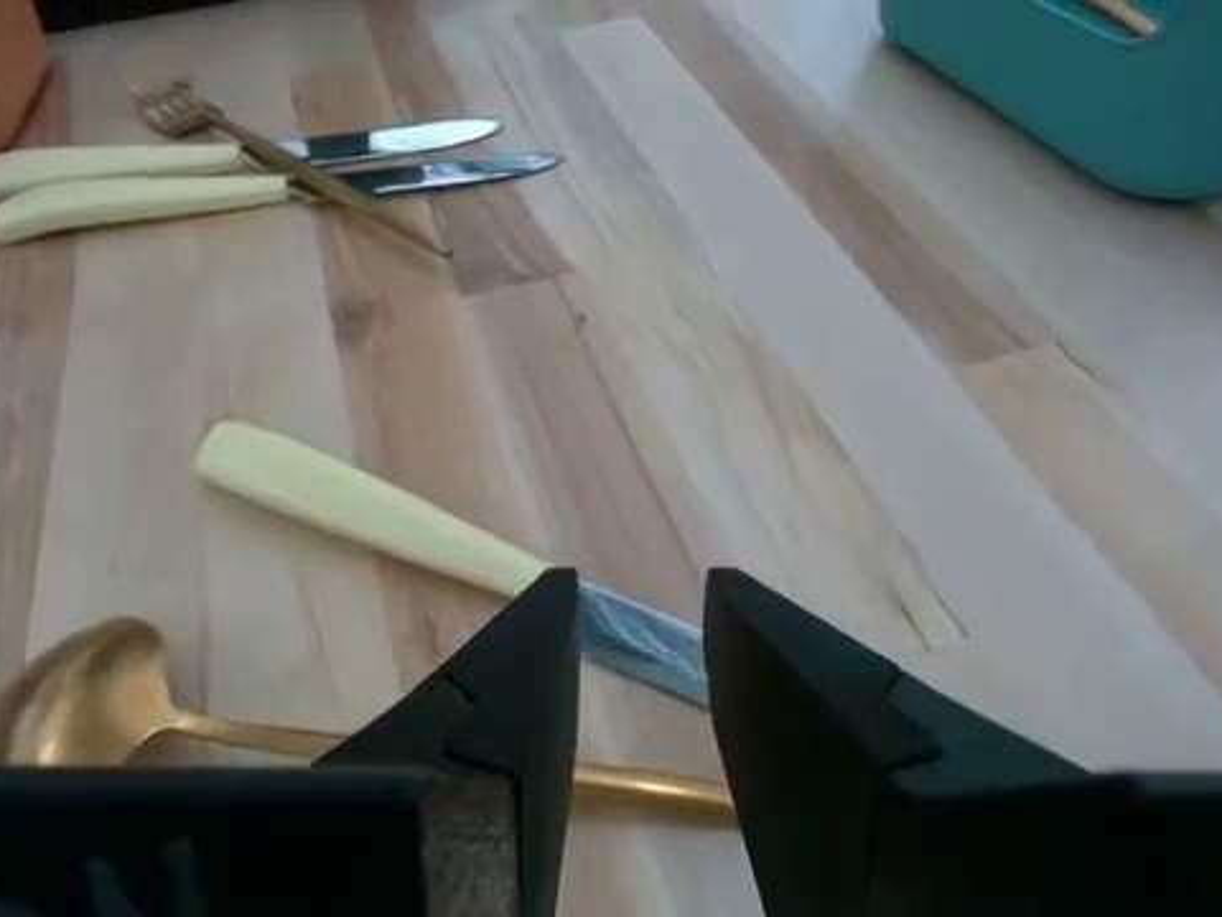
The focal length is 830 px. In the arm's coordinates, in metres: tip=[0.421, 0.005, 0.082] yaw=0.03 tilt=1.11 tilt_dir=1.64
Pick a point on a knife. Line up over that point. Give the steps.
Knife: pixel (388, 520)
Where the gripper would land: (654, 823)
Gap right in the image ≈ -0.062 m
Gap up in the image ≈ 0.071 m
Image right, in the arm's axes = (cos(yaw), sin(yaw)) = (cos(0.03), sin(0.03)) = (1.000, 0.030)
Image up, in the arm's axes = (-sin(yaw), cos(yaw)) = (-0.030, 1.000)
Move = gap right * image right + gap up * image up = -0.062 * (1.000, 0.030) + 0.071 * (-0.030, 1.000) = (-0.064, 0.069) m
New position = tip + move = (0.421, 0.005) + (-0.064, 0.069) = (0.357, 0.074) m
Distance to move = sqrt((-0.064)^2 + 0.069^2) = 0.094 m
Lined up before moving (within 0.02 m)? 0.094 >= 0.02, so no
